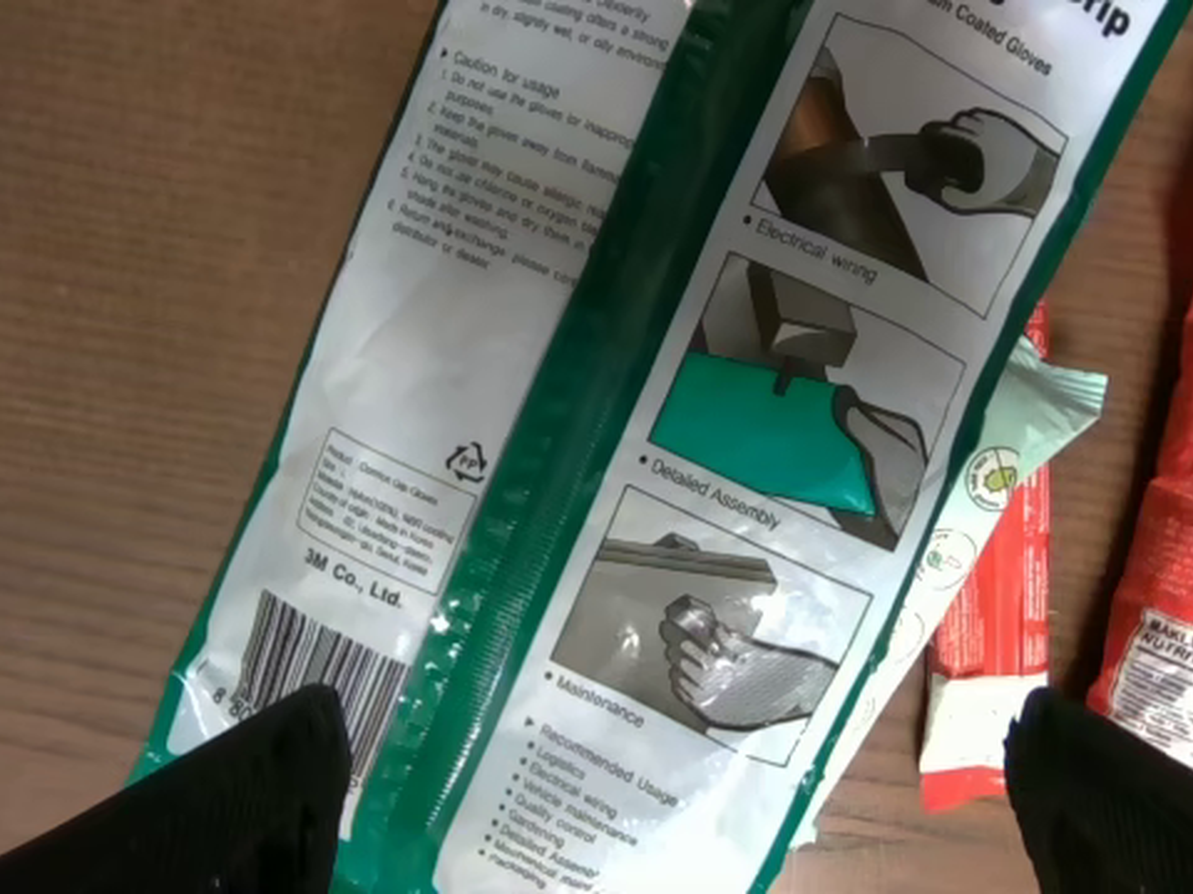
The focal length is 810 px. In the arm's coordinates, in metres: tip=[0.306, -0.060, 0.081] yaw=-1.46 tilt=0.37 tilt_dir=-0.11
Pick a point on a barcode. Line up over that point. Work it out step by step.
Barcode: at (299, 654)
Going straight down, the gripper lands at: (642, 603)
Error right in the picture ≈ -0.068 m
Error up in the picture ≈ -0.015 m
Picture right, in the arm's axes = (cos(yaw), sin(yaw)) = (cos(-1.46), sin(-1.46)) = (0.111, -0.994)
Picture up, in the arm's axes = (-sin(yaw), cos(yaw)) = (0.994, 0.111)
Move = error right × picture right + error up × picture up = -0.068 × (0.111, -0.994) + (-0.015) × (0.994, 0.111) = (-0.022, 0.066) m
New position = tip + move = (0.306, -0.060) + (-0.022, 0.066) = (0.284, 0.006) m
Length of the move = √((-0.022)² + 0.066²) = 0.070 m
Lined up before the move (within 0.02 m)? 0.070 ≥ 0.02, so no
